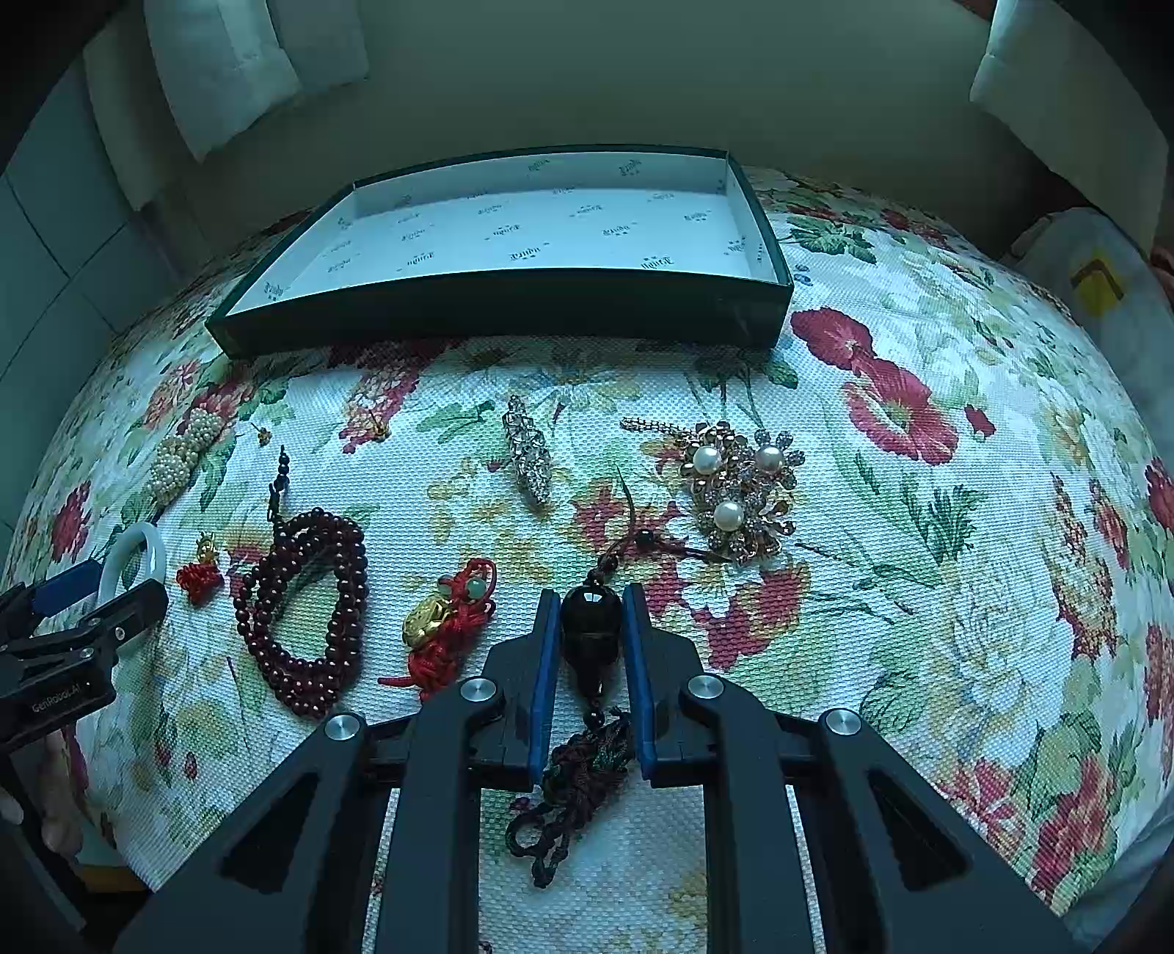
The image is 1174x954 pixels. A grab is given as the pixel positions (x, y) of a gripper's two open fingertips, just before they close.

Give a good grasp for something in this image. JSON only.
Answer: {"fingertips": [[244, 567], [402, 583]]}

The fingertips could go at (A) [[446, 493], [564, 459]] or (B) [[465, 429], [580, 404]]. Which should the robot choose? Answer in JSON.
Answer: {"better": "B", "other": "slips"}

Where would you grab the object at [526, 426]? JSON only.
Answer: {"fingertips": [[471, 444], [577, 416]]}

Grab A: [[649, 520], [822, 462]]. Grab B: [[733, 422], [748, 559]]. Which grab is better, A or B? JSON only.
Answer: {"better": "A", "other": "slips"}

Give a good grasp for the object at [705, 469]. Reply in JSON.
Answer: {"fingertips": [[648, 522], [815, 452]]}

